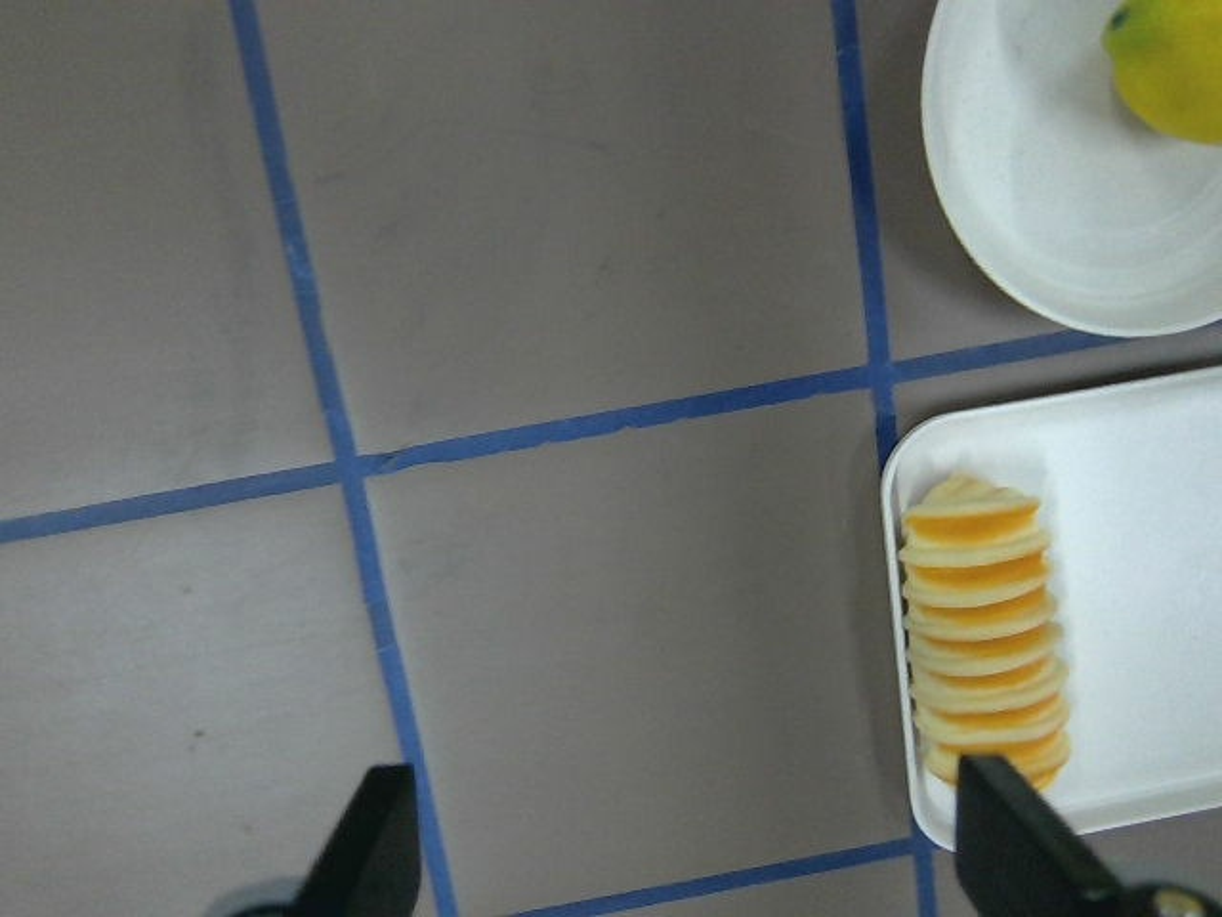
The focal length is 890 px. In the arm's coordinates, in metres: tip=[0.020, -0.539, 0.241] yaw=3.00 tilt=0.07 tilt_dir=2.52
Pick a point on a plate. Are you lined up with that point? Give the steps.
Plate: at (1121, 459)
Spot straight below the gripper: (610, 511)
Offset right in the picture ~ 0.237 m
Offset up in the picture ~ 0.017 m
Picture right, in the arm's axes = (cos(yaw), sin(yaw)) = (cos(3.00), sin(3.00)) = (-0.990, 0.141)
Picture up, in the arm's axes = (-sin(yaw), cos(yaw)) = (-0.141, -0.990)
Move = offset right * picture right + offset up * picture up = 0.237 * (-0.990, 0.141) + 0.017 * (-0.141, -0.990) = (-0.237, 0.017) m
New position = tip + move = (0.020, -0.539) + (-0.237, 0.017) = (-0.217, -0.522) m
Distance to move = sqrt((-0.237)**2 + 0.017**2) = 0.238 m
Lined up (within 0.02 m)? 0.238 >= 0.02, so no
